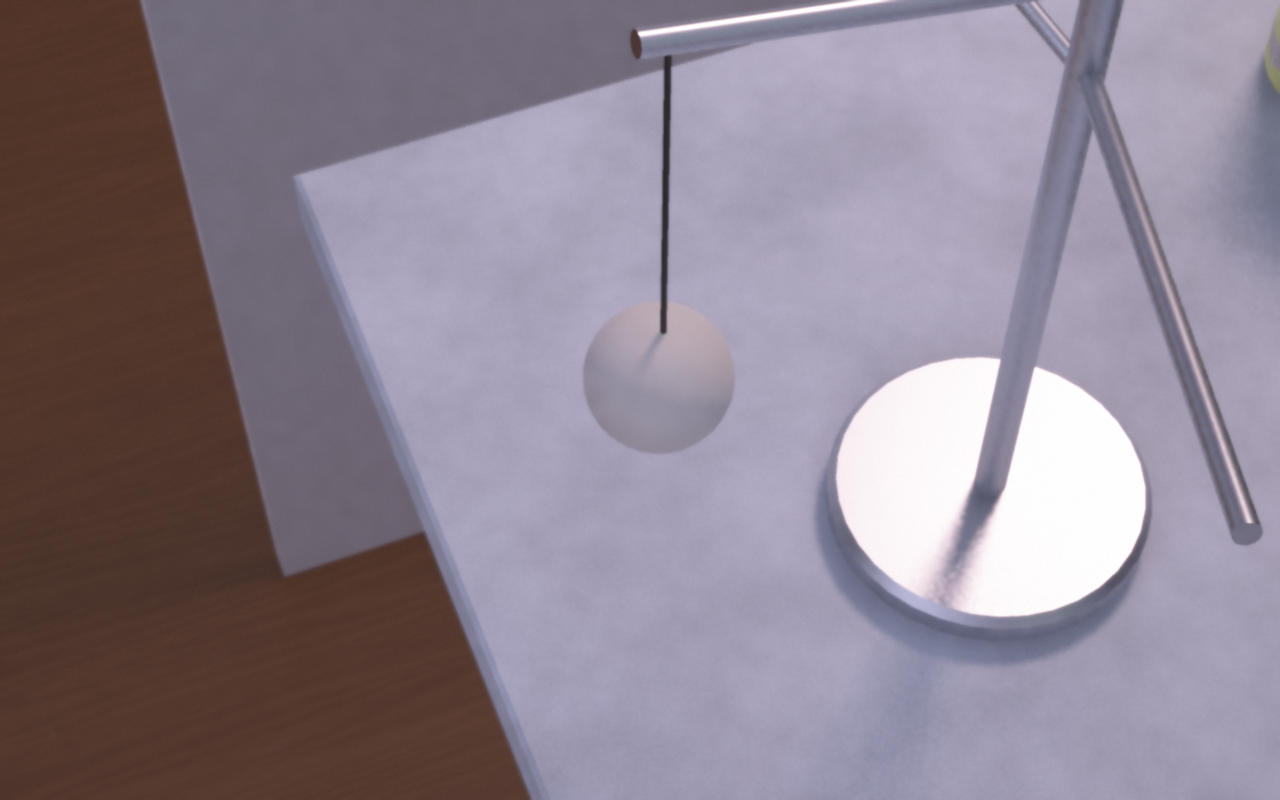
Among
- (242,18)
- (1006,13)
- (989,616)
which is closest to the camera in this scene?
(989,616)

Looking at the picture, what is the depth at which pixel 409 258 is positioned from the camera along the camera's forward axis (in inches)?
33.03

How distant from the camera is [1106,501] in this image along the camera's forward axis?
30.03 inches

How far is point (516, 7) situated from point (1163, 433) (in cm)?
64.6

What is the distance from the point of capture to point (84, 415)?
180.5 cm

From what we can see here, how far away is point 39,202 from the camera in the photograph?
6.329ft

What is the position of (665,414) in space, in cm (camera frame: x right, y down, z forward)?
(0.7, 0.4, 62.9)

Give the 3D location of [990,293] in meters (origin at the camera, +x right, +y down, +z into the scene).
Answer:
(0.126, -0.038, 0.830)

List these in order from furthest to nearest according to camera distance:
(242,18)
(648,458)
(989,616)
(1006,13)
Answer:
(242,18) > (1006,13) > (648,458) > (989,616)

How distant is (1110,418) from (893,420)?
0.074 metres

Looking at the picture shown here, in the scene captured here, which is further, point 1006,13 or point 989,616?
point 1006,13

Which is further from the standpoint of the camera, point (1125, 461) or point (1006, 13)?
point (1006, 13)

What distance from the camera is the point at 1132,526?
757 millimetres

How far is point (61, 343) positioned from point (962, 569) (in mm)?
1240

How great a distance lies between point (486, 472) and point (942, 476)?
154 mm

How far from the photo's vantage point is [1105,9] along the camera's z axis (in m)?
0.578

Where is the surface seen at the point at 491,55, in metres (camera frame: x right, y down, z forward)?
(-0.088, -0.204, 1.363)

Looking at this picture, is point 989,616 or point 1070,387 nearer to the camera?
point 989,616

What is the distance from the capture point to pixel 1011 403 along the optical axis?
28.35 inches

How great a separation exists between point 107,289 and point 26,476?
7.30 inches

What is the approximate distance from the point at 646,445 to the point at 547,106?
27.6 centimetres

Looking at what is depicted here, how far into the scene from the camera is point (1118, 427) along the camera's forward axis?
30.70 inches

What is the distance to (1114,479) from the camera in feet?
2.519
